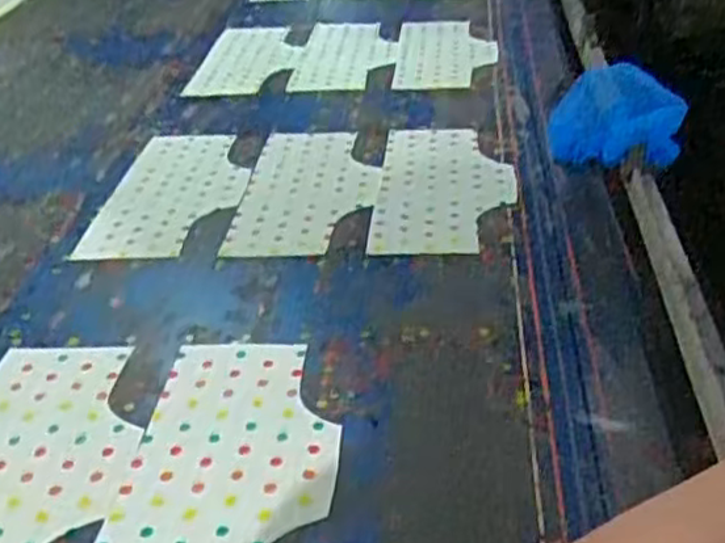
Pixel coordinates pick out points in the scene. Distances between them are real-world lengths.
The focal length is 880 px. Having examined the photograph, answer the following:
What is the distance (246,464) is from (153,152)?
0.618m

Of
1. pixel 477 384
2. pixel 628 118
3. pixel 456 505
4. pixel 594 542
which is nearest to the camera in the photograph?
pixel 594 542

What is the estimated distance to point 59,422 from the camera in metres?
0.760

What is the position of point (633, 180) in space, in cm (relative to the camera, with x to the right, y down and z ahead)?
(32.0, -10.8, 102.8)

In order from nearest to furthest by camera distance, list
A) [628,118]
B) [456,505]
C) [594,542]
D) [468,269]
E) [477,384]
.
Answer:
[594,542]
[456,505]
[477,384]
[468,269]
[628,118]

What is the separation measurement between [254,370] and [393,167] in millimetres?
414

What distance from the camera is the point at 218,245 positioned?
100.1 centimetres

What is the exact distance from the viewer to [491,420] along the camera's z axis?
72.1cm

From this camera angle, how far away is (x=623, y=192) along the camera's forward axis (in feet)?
3.342

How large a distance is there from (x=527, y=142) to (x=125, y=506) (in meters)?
0.741

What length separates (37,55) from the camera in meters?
1.532

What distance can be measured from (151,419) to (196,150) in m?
0.537

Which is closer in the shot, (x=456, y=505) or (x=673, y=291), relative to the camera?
(x=456, y=505)

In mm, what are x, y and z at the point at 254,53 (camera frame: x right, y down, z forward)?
(-182, -369, 1521)

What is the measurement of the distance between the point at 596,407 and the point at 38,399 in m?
0.487

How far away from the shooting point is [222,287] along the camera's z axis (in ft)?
3.081

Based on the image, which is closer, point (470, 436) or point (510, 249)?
point (470, 436)

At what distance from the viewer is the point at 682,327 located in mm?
813

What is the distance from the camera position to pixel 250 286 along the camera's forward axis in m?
0.935

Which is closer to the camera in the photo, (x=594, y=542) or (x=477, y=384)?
(x=594, y=542)

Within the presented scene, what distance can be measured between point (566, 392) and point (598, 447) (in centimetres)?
6.7

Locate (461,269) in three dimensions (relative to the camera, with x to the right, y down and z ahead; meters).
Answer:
(0.105, -0.002, 0.926)

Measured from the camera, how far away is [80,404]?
772 millimetres
